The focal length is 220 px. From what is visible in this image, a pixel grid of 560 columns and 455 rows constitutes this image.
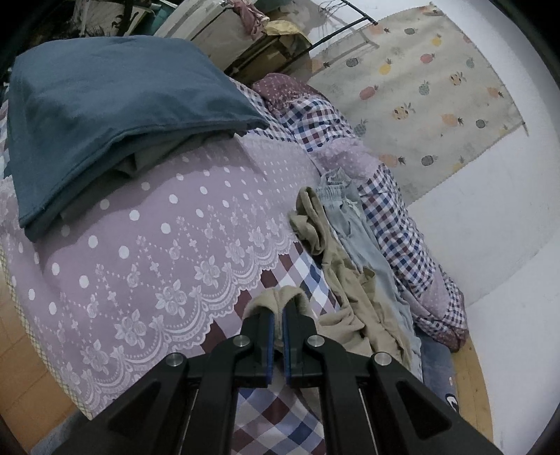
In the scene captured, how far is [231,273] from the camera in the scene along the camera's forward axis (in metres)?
0.196

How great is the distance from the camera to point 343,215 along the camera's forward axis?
57.4 cm

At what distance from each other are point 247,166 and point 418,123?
1334 millimetres

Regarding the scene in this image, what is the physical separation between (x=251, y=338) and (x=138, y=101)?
0.654ft

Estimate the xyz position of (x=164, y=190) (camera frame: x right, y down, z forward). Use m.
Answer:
(-0.101, -0.047, 0.173)

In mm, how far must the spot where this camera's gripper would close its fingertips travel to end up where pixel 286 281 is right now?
126

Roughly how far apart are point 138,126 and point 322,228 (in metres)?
0.279

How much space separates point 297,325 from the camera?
0.093m

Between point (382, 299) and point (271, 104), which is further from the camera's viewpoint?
point (271, 104)

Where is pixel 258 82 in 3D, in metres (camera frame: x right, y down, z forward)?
(-0.075, -0.703, 0.749)

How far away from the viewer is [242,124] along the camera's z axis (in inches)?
10.71

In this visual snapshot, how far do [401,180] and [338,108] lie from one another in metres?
0.617

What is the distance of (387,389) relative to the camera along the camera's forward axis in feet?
0.161

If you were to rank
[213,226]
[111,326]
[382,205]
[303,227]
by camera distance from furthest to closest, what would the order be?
[382,205]
[303,227]
[213,226]
[111,326]

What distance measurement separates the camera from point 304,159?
2.289 ft

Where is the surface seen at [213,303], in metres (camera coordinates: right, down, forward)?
(-0.052, 0.051, 0.170)

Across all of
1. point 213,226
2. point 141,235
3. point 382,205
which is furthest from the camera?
point 382,205

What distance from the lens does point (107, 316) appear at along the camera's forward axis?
0.112 metres

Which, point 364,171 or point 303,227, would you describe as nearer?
point 303,227

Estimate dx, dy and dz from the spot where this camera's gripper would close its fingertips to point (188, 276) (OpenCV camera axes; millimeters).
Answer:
(-70, -8, 32)

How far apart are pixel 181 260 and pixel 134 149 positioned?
0.101 m

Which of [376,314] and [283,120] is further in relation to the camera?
[283,120]

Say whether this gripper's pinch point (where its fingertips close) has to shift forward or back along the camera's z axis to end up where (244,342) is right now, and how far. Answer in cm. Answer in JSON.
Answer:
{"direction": "back", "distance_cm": 5.4}

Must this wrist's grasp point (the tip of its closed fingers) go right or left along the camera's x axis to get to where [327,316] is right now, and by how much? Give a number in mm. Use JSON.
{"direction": "right", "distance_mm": 69}

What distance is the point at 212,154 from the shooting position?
0.835 ft

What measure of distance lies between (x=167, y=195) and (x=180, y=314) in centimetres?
10.5

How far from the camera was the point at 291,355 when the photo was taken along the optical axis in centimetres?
7.4
